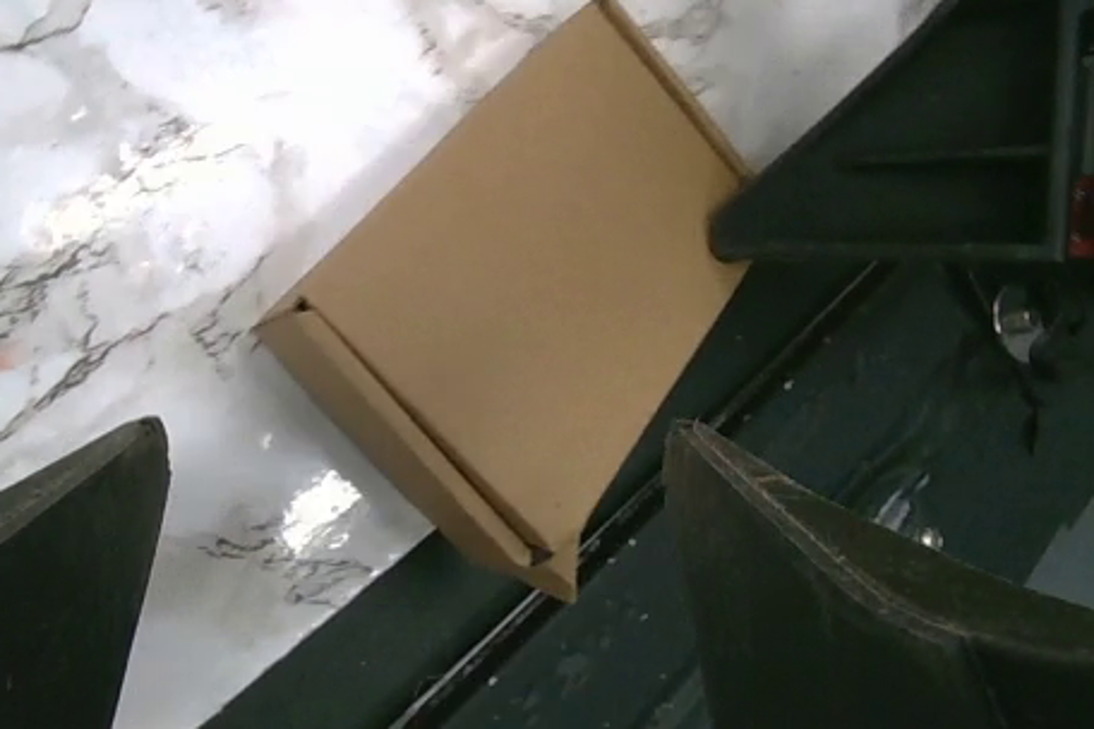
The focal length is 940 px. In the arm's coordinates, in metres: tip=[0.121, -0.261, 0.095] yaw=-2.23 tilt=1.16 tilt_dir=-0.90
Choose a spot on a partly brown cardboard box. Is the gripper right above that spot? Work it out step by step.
Partly brown cardboard box: pixel (497, 329)
Spot straight below the gripper: (264, 477)
Gap right in the image ≈ 0.045 m
Gap up in the image ≈ 0.034 m
Image right, in the arm's axes = (cos(yaw), sin(yaw)) = (cos(-2.23), sin(-2.23)) = (-0.612, -0.790)
Image up, in the arm's axes = (-sin(yaw), cos(yaw)) = (0.790, -0.612)
Move = gap right × image right + gap up × image up = 0.045 × (-0.612, -0.790) + 0.034 × (0.790, -0.612) = (-0.001, -0.056) m
Goal = tip + move = (0.121, -0.261) + (-0.001, -0.056) = (0.120, -0.317) m
Distance to move = √((-0.001)² + (-0.056)²) = 0.056 m
Lined up (within 0.02 m)? 0.056 ≥ 0.02, so no
